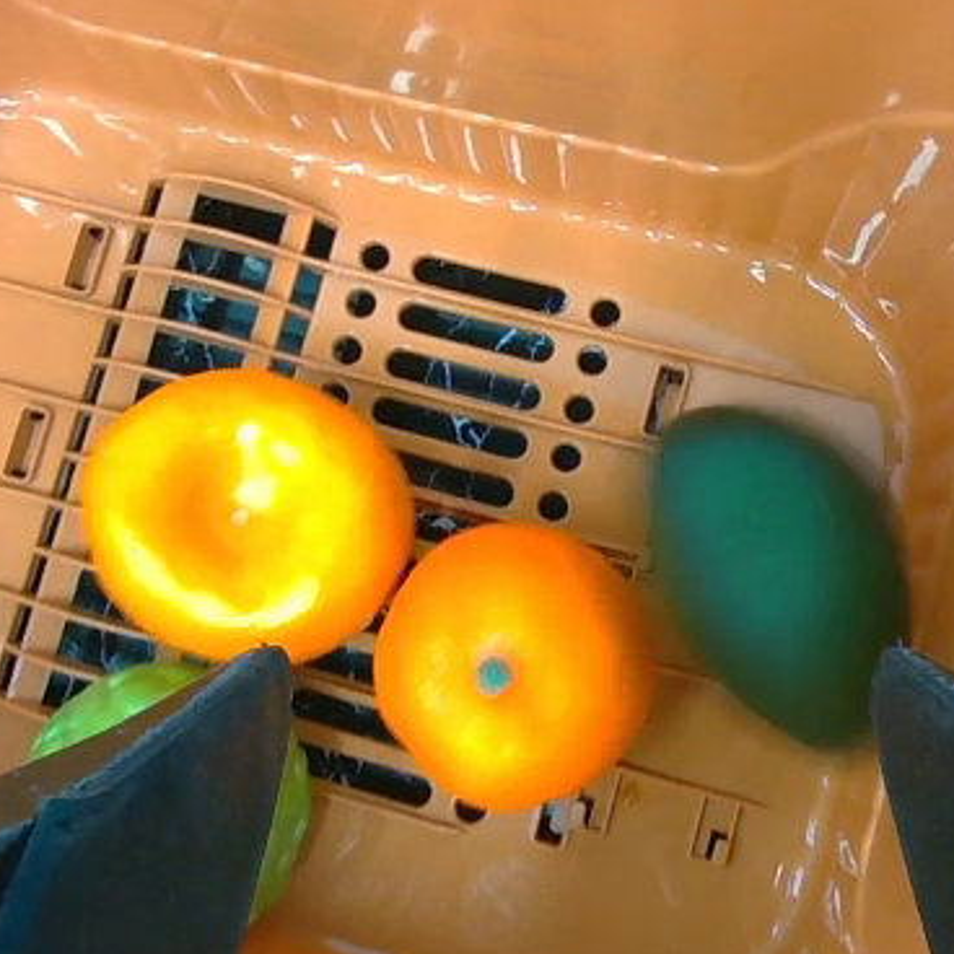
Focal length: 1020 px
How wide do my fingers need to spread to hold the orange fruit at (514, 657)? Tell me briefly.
Something like 72 millimeters.
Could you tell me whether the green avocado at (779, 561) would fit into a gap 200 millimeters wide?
yep
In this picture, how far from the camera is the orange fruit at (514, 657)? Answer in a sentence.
The depth is 250 millimeters.
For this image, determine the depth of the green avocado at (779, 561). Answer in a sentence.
It's roughly 259 millimeters from the lens.
